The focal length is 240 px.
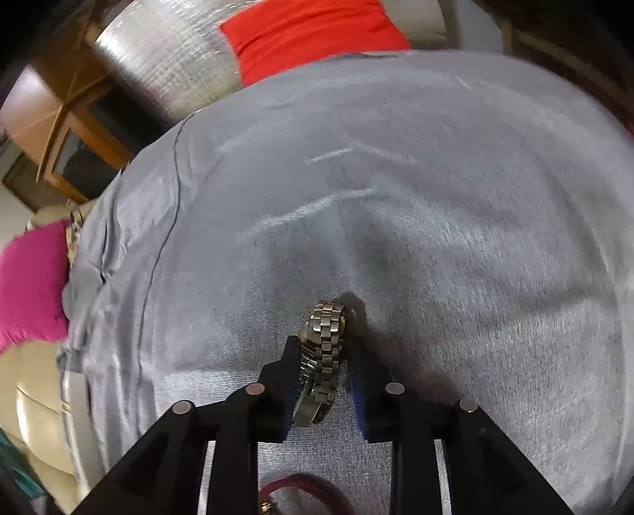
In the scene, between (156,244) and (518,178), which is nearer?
(518,178)

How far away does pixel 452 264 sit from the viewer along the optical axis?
0.386ft

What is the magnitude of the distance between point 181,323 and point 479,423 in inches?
8.94

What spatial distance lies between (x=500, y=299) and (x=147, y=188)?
51.4cm

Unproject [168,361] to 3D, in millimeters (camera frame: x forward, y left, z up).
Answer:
(187, 142, -76)

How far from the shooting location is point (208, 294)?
0.634 feet

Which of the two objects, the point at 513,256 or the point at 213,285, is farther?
the point at 213,285

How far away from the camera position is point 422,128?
172 mm

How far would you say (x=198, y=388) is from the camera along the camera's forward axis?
158 millimetres

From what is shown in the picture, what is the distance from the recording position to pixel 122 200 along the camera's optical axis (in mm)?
370

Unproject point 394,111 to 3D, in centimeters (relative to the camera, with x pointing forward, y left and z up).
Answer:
(19.8, -7.5, 17.3)

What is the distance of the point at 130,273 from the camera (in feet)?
0.997

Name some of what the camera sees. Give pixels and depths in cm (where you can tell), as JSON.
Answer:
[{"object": "steel watch", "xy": [323, 349], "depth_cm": 11.1}, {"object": "pink cushion", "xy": [28, 285]}]

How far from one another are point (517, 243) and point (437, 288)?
0.195 feet

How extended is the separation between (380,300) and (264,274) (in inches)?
3.42

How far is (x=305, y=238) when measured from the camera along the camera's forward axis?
0.555 feet

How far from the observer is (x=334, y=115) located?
0.239 m
